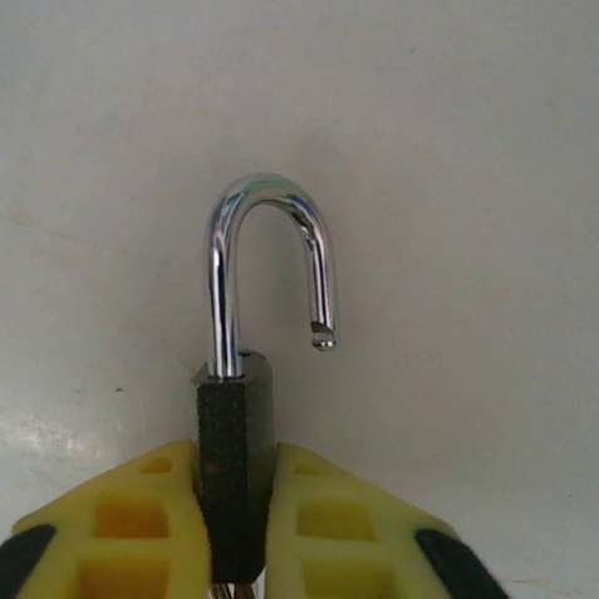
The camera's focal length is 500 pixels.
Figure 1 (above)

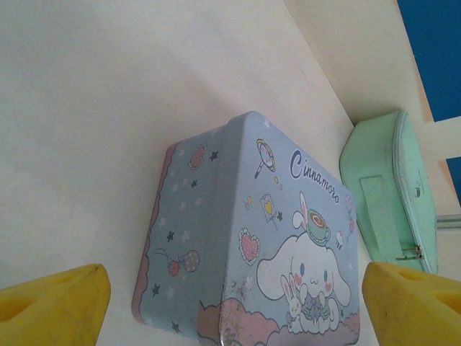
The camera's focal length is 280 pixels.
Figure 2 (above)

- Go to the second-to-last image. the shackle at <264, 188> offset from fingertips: right: 0.2 inches, up: 2.1 inches, forward: 0.4 inches
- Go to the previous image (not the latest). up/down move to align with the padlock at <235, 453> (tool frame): up: 0.7 inches
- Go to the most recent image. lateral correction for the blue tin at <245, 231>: right: 0.2 inches
